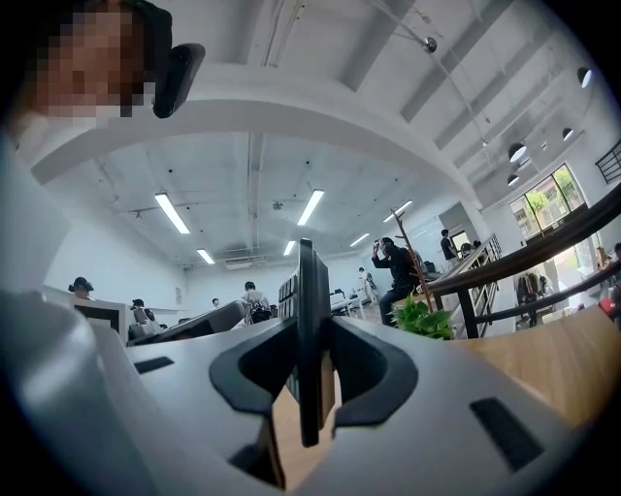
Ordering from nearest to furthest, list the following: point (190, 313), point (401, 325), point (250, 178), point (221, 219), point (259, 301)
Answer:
point (401, 325), point (259, 301), point (250, 178), point (221, 219), point (190, 313)

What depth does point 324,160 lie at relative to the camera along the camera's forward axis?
2.996 metres

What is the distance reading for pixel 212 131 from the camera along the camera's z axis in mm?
681

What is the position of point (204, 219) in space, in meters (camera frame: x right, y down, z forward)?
(-2.867, -0.715, 3.311)

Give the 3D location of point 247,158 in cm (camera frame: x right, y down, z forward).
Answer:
(-115.8, -156.7, 224.7)

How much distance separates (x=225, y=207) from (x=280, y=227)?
85.35 inches

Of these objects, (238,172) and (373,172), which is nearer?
(238,172)

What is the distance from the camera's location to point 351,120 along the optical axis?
88.9 centimetres

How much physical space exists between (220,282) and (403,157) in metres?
6.726

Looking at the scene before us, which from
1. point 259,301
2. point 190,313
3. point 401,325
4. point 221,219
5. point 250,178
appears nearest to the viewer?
point 401,325

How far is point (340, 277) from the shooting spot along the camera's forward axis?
22.087 ft

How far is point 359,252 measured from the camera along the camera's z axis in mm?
7311

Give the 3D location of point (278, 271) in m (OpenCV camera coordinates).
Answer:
(-1.515, 1.117, 6.327)

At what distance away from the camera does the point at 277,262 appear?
6.449 metres

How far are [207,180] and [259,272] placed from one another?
4.401m

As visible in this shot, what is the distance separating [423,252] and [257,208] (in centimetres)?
590.9

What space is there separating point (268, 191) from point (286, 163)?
2.929 ft

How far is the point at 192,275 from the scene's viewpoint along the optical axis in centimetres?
506.7

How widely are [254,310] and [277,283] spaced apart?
4.224 metres

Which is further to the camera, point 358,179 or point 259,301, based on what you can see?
point 358,179

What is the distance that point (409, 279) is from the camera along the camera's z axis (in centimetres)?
182.4

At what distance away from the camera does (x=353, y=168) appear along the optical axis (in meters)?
3.390

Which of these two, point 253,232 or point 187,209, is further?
point 253,232
